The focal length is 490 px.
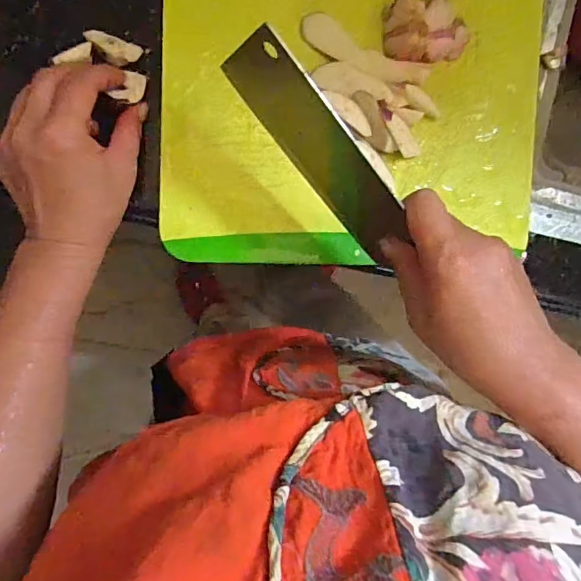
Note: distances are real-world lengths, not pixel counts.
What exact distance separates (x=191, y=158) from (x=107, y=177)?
0.224 ft

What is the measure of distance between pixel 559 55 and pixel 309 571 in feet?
1.40

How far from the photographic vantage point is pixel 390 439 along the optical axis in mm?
247

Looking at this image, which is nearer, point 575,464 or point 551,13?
point 575,464

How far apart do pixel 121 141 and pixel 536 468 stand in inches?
11.69

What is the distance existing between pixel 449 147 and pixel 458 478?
25.6cm

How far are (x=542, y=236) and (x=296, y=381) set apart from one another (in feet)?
0.85

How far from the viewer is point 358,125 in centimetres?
34.4

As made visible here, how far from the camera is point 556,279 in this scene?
44.3 cm

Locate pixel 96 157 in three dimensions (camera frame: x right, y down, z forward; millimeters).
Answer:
(-118, -81, 293)

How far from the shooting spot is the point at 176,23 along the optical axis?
0.34 meters

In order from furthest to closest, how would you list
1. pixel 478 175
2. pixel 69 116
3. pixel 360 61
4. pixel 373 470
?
1. pixel 478 175
2. pixel 360 61
3. pixel 69 116
4. pixel 373 470

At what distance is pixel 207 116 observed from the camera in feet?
1.15

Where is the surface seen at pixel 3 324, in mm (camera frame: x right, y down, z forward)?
(-169, 19, 291)

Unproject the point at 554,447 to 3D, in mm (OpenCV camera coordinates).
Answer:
(132, 78, 258)

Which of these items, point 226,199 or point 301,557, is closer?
point 301,557

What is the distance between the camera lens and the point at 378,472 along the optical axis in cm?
22.8

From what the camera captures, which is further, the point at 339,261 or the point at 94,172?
the point at 339,261

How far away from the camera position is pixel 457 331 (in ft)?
0.86

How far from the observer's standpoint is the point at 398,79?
346 mm

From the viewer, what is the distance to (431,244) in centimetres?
25.8

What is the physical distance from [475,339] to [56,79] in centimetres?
28.7

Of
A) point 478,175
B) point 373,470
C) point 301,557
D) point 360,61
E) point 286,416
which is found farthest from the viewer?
point 478,175
